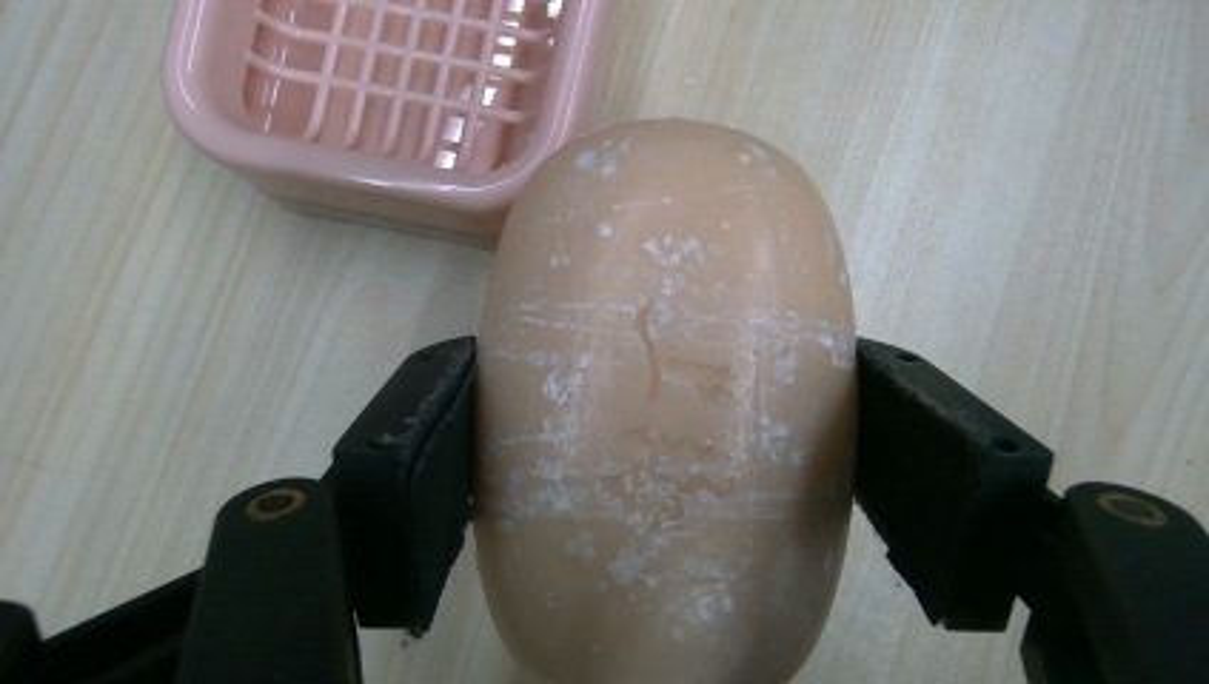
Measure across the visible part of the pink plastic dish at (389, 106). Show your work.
Physical span ~ 8.1 cm
Opposite edges: (178, 123), (583, 123)
Apparent span = 583 - 178 = 405 px
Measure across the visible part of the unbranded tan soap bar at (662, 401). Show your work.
Physical span ~ 5.1 cm
Opposite edges: (477, 401), (853, 401)
Apparent span = 853 - 477 = 376 px
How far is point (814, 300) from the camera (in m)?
0.08
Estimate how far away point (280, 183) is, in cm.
13.3
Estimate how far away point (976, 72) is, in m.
0.16
